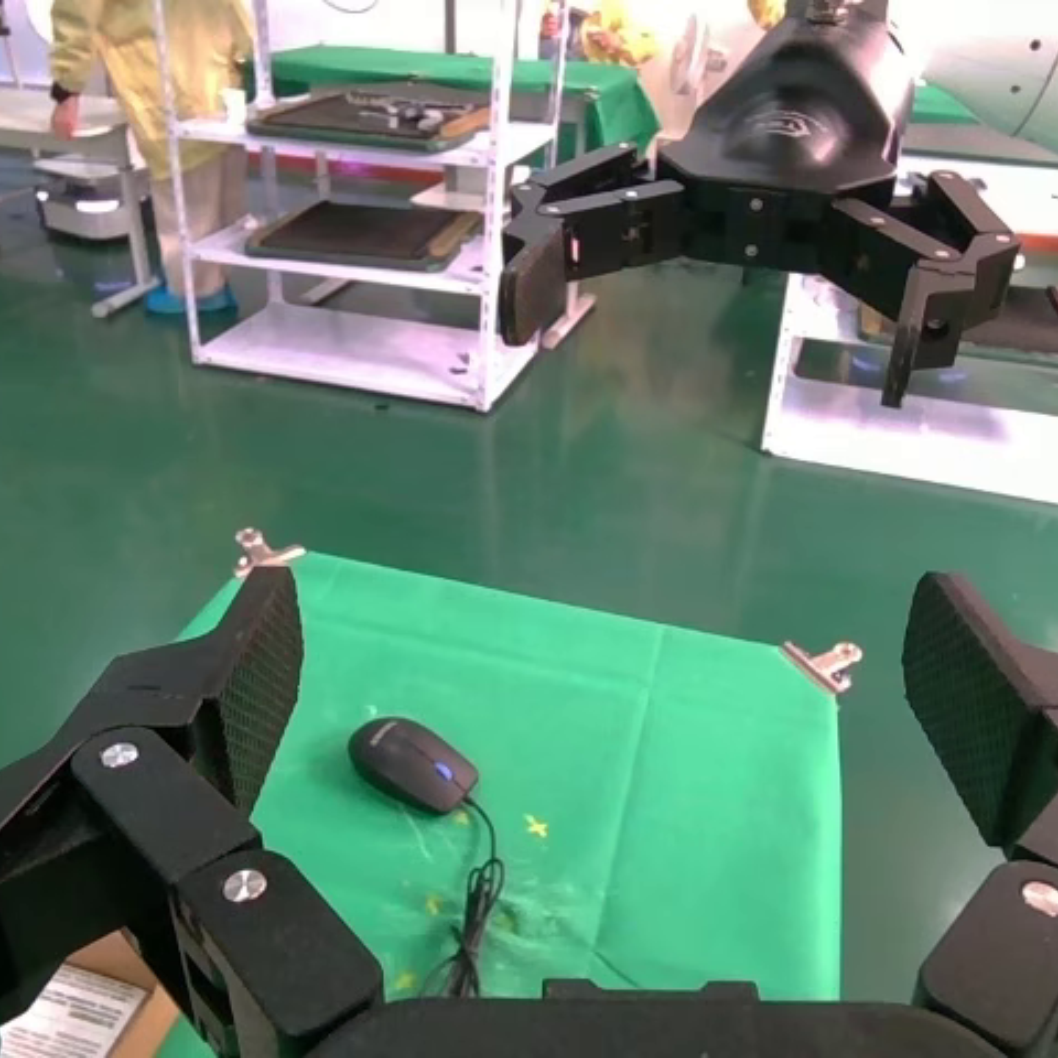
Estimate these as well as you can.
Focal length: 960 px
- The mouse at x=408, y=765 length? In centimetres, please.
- 9.8cm
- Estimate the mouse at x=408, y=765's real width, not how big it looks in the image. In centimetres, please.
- 5.6cm
